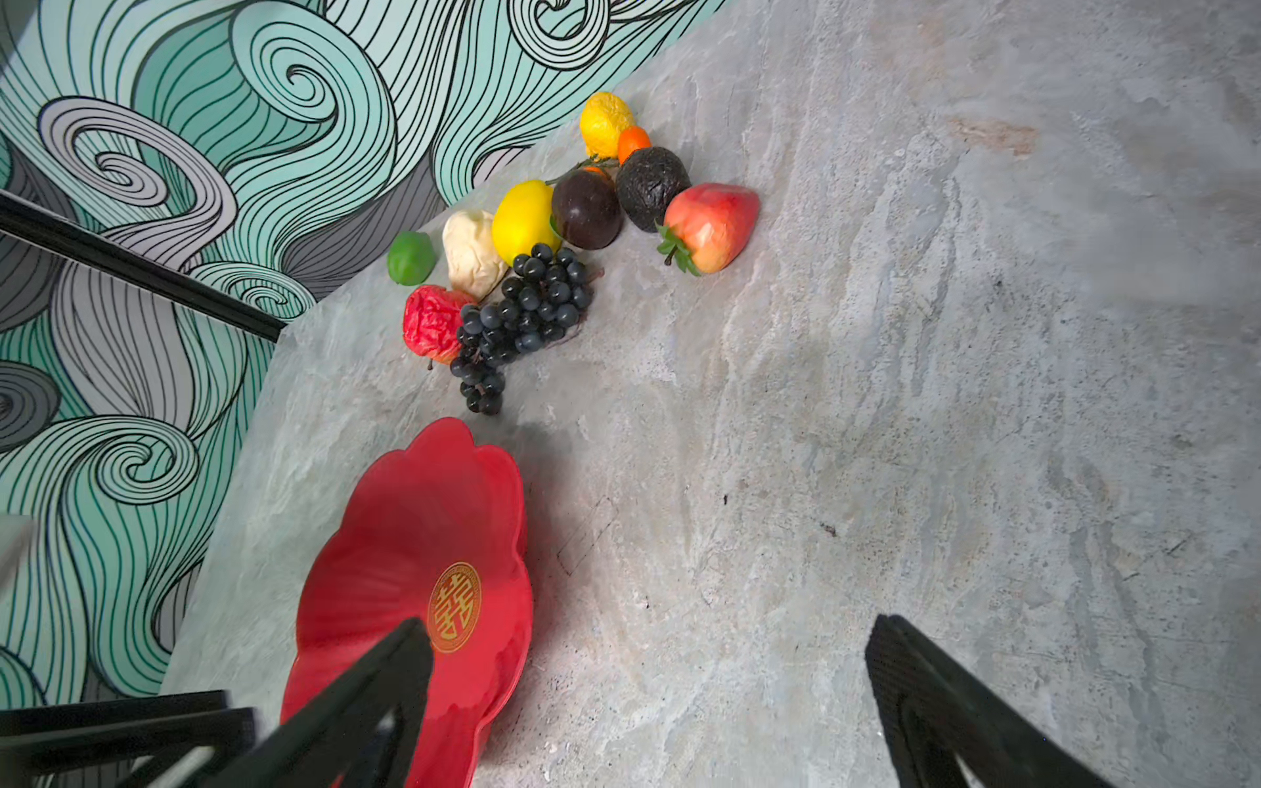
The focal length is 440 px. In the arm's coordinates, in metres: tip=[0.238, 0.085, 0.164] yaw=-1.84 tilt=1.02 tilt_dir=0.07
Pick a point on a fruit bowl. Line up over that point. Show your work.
Fruit bowl: at (422, 553)
Going straight down, the gripper lands at: (801, 637)
Error right in the picture ≈ -0.294 m
Error up in the picture ≈ 0.055 m
Picture right, in the arm's axes = (cos(yaw), sin(yaw)) = (cos(-1.84), sin(-1.84)) = (-0.266, -0.964)
Picture up, in the arm's axes = (-sin(yaw), cos(yaw)) = (0.964, -0.266)
Move = error right × picture right + error up × picture up = -0.294 × (-0.266, -0.964) + 0.055 × (0.964, -0.266) = (0.131, 0.269) m
Goal = tip + move = (0.238, 0.085) + (0.131, 0.269) = (0.369, 0.354) m
Length of the move = √(0.131² + 0.269²) = 0.299 m
Lined up to begin with (within 0.02 m)? 0.299 ≥ 0.02, so no
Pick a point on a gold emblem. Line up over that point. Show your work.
Gold emblem: at (457, 589)
Going straight down, the gripper lands at: (801, 637)
Error right in the picture ≈ -0.256 m
Error up in the picture ≈ 0.028 m
Picture right, in the arm's axes = (cos(yaw), sin(yaw)) = (cos(-1.84), sin(-1.84)) = (-0.266, -0.964)
Picture up, in the arm's axes = (-sin(yaw), cos(yaw)) = (0.964, -0.266)
Move = error right × picture right + error up × picture up = -0.256 × (-0.266, -0.964) + 0.028 × (0.964, -0.266) = (0.095, 0.239) m
Goal = tip + move = (0.238, 0.085) + (0.095, 0.239) = (0.333, 0.324) m
Length of the move = √(0.095² + 0.239²) = 0.257 m
Lined up to begin with (within 0.02 m)? 0.257 ≥ 0.02, so no
